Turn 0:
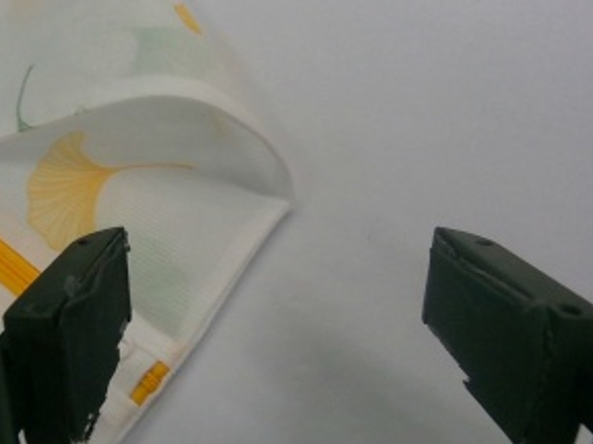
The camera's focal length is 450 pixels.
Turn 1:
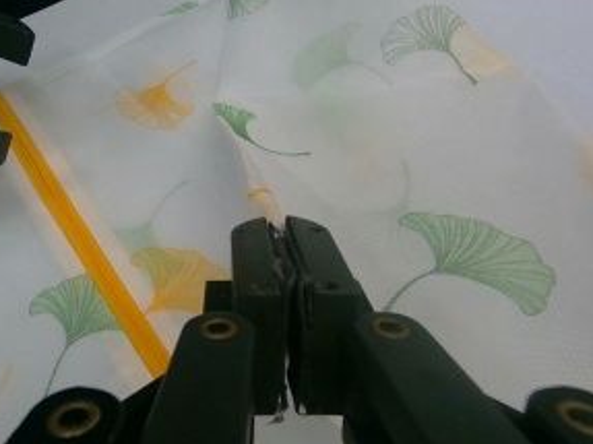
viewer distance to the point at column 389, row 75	10.6 inches
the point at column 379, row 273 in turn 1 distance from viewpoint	7.8 inches
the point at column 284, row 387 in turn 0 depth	5.1 inches
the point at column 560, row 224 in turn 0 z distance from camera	6.5 inches
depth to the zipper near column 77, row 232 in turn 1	8.2 inches
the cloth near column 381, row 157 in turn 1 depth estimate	9.2 inches
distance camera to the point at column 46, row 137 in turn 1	9.6 inches
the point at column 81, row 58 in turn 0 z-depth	8.0 inches
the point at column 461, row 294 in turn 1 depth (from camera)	7.6 inches
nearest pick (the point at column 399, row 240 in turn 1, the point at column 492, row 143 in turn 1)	The point at column 399, row 240 in turn 1
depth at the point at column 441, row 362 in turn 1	2.6 inches
